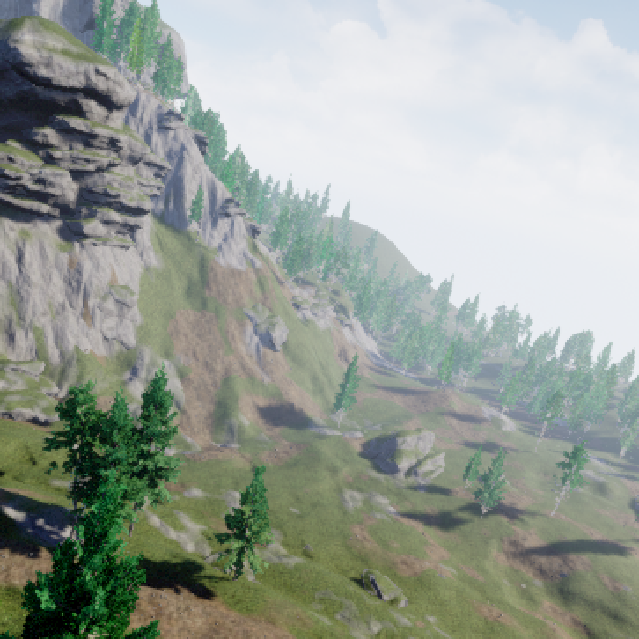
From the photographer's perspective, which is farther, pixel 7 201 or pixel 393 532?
pixel 7 201

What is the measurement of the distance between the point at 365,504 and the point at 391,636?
28087 millimetres

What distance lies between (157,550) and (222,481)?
23.5 m

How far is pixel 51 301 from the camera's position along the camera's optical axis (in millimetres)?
77370

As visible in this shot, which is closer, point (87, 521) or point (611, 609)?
point (87, 521)

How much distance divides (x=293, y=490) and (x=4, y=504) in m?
38.0

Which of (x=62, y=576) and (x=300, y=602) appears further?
(x=300, y=602)

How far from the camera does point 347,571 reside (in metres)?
56.2

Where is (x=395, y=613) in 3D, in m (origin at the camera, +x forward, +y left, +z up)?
(47.67, -6.88, -26.88)

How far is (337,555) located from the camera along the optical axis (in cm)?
5858

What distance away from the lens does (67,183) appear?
7938cm

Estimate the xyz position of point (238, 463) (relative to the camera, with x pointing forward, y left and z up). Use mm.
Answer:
(73992, 11053, -20053)

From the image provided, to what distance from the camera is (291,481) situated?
72830 mm

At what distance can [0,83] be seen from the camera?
74.4 metres

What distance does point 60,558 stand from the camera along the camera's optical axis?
38.8ft

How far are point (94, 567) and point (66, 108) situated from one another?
258 feet

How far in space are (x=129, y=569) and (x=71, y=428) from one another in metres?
26.8

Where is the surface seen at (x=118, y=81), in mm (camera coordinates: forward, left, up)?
(83123, 27771, 31572)

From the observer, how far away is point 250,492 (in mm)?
40418

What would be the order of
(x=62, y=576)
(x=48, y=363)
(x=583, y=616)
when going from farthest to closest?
(x=48, y=363) > (x=583, y=616) > (x=62, y=576)

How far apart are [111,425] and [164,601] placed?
12710 millimetres

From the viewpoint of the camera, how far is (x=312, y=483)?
7395 cm

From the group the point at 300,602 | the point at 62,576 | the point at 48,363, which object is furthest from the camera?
the point at 48,363
